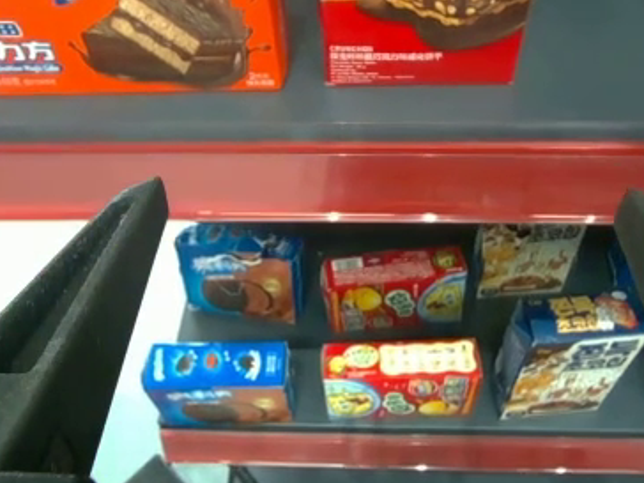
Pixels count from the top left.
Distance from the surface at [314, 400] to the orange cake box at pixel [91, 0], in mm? Approx. 435 mm.
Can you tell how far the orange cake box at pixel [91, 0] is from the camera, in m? Approx. 0.263 m.
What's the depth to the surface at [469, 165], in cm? Approx. 27.4 cm.
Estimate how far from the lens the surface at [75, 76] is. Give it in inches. Approx. 11.7 in.
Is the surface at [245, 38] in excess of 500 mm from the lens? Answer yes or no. No.
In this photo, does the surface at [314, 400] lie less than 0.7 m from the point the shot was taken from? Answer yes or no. Yes.
